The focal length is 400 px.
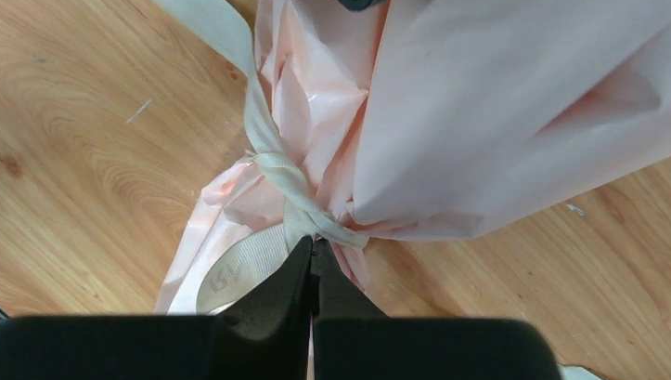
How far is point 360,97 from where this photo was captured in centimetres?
15.3

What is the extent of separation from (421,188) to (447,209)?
16 millimetres

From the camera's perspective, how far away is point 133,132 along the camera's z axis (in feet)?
0.747

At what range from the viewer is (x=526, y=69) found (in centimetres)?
12.5

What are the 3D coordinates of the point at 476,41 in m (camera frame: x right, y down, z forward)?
(0.044, -0.047, 0.126)

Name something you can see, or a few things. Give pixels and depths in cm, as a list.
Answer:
- cream ribbon [299, 202]: 15.7 cm

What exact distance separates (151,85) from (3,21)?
93 millimetres

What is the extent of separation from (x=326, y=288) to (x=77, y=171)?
0.220 metres

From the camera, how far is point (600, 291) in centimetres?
20.8

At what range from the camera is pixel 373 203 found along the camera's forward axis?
149mm

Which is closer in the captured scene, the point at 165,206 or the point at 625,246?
the point at 625,246

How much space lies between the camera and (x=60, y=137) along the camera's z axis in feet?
0.780

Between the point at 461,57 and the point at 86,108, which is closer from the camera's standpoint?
the point at 461,57

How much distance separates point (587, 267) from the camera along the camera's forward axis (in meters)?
0.205

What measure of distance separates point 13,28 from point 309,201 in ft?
0.670

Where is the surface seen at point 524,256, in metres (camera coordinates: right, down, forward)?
(0.099, 0.035, 0.209)

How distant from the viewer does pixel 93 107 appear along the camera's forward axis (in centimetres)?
22.7

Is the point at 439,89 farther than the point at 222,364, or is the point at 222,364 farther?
the point at 439,89
